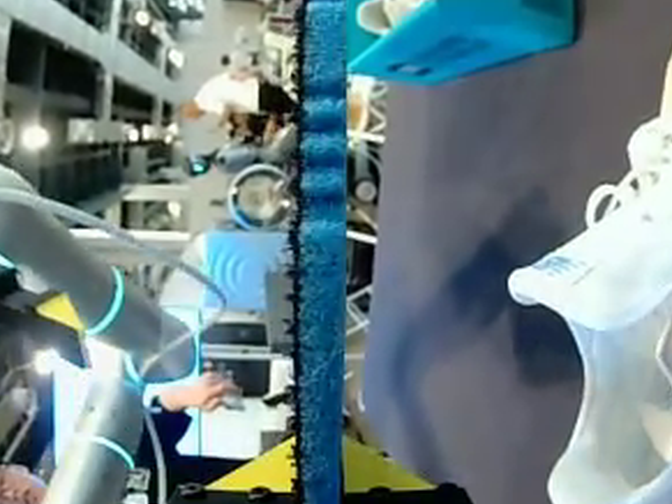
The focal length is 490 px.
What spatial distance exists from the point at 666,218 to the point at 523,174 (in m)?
0.310

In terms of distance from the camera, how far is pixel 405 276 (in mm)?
822

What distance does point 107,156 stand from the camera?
292.81 inches

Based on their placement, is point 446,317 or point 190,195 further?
point 190,195

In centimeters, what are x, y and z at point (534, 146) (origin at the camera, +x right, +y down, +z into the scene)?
(19.8, -10.5, 45.0)

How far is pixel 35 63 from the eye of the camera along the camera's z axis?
5.982 meters

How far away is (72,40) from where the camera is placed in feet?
21.401

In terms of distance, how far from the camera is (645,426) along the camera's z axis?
21.0 cm

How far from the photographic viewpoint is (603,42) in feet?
1.105

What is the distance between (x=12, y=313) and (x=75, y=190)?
27.051 ft

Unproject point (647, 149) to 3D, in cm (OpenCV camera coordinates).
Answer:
(15.1, -5.0, 19.7)

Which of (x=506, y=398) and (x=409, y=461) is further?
(x=409, y=461)

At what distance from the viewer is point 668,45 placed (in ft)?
0.874

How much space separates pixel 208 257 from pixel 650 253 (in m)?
3.305

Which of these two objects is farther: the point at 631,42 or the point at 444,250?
the point at 444,250

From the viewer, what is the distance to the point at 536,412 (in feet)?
1.394

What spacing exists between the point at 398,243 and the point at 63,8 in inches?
312.22
